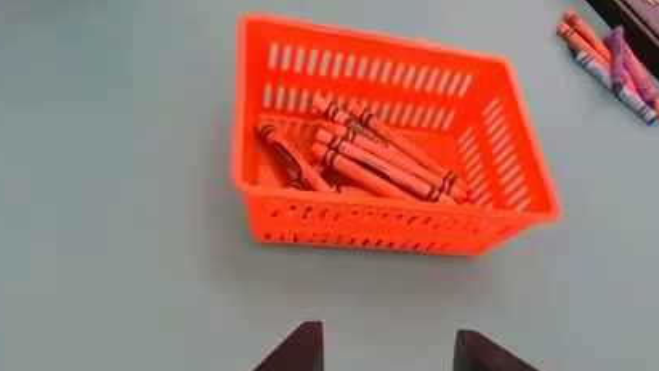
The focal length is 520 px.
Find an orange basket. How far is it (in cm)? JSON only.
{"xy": [440, 92], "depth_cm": 30.1}
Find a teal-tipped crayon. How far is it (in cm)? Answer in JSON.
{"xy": [582, 58], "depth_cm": 40.6}
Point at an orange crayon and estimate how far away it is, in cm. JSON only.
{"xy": [358, 154], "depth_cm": 27.8}
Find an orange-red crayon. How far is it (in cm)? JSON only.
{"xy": [297, 167], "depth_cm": 26.9}
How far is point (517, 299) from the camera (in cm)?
27.9
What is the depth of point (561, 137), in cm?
35.9
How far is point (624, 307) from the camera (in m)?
0.294
